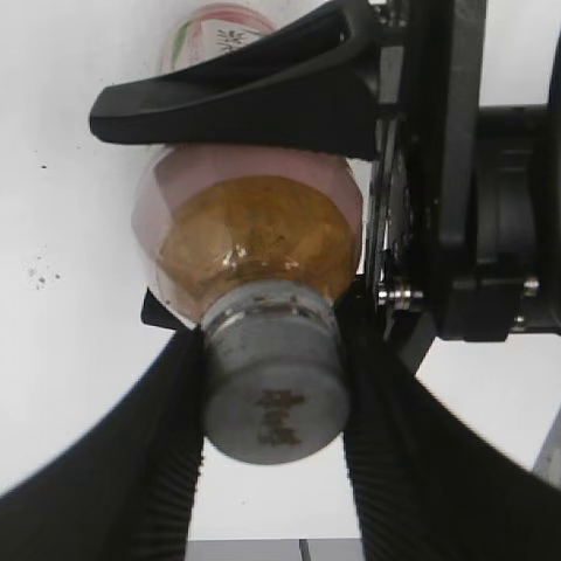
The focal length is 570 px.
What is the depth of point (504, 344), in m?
0.43
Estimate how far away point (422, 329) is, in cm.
16.5
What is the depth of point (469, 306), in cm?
13.4
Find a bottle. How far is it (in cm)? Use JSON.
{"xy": [248, 230], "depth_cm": 12.9}
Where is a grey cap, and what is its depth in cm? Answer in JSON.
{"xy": [276, 394], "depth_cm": 10.2}
